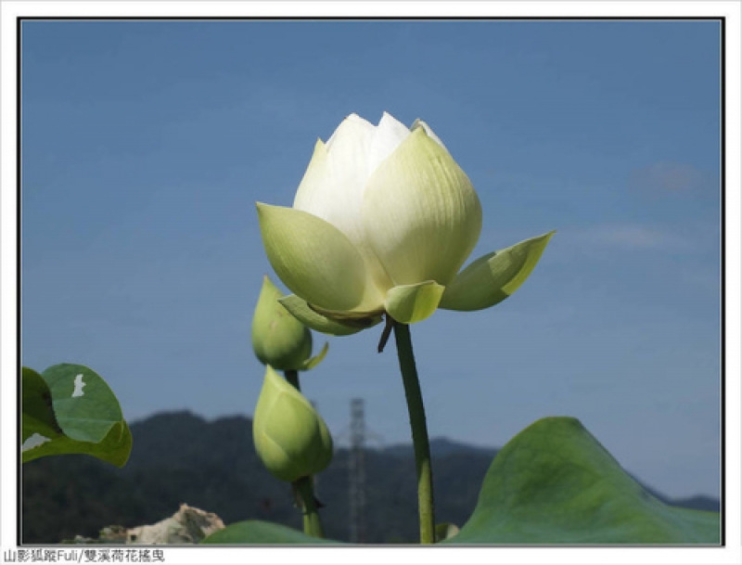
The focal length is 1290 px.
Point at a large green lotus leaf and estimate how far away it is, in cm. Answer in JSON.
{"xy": [573, 495], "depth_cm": 66.4}
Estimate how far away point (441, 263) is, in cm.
73.3
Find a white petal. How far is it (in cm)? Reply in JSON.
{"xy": [342, 186], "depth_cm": 72.8}
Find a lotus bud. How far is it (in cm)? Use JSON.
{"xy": [385, 233], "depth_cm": 70.9}
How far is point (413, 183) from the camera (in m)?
0.706
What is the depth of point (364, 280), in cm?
73.3
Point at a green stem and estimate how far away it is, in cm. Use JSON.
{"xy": [416, 431], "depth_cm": 68.1}
